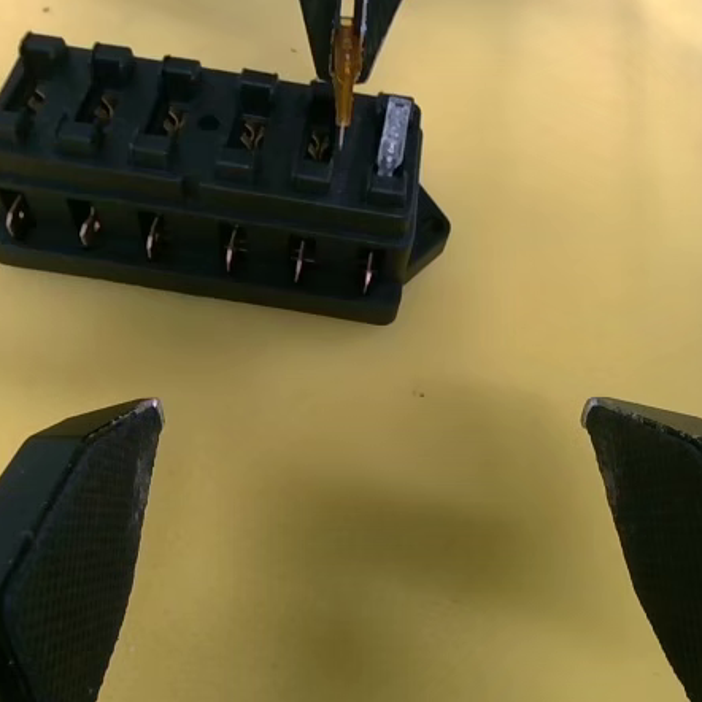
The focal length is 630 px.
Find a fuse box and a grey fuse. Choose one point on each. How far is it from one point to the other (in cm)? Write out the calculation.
Fuse box: at (207, 204), depth ~ 12.4 cm
Grey fuse: at (393, 137), depth ~ 12.6 cm
Gap across the image ~ 4.0 cm
Depth gap = 12.6 - 12.4 = 0.2 cm
Straight-line distance = sqrt(gap across the image**2 + depth gap**2) = sqrt(4.0**2 + 0.2**2) = 4.0 cm
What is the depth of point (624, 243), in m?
0.164
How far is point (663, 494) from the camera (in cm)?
8.0
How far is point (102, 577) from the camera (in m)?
0.076
